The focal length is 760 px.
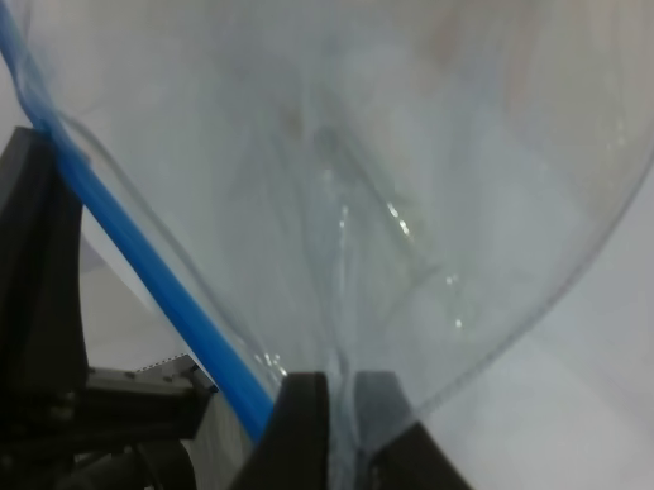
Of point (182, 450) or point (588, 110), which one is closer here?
point (588, 110)

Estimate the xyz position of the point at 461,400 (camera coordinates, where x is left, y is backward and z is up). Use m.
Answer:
(-0.054, -0.311, -0.063)

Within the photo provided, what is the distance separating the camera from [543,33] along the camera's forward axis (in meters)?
0.223

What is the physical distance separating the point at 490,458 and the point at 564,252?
11.0 centimetres

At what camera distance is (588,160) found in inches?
8.74

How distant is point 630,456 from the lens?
0.239 metres

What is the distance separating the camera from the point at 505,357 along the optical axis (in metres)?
0.280

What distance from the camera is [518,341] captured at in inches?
10.38

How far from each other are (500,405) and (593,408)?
0.156 feet

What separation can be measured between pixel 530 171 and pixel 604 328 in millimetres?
52

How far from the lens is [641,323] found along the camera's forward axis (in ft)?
0.725

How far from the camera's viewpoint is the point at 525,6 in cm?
22.5

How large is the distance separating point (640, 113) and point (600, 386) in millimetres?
88

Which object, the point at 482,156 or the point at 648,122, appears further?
the point at 482,156

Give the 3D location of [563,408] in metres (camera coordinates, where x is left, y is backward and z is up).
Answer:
(-0.079, -0.260, -0.055)

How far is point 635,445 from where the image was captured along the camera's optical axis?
0.775 feet

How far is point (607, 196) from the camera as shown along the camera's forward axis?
22.0 cm

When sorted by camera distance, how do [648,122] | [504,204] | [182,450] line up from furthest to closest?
1. [182,450]
2. [504,204]
3. [648,122]

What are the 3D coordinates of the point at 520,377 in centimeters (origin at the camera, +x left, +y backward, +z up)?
(-6.9, -27.4, -4.7)

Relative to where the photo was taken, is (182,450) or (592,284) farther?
(182,450)

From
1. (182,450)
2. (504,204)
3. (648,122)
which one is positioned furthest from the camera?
(182,450)

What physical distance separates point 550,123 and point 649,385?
0.081 metres

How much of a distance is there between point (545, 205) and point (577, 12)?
2.23 inches
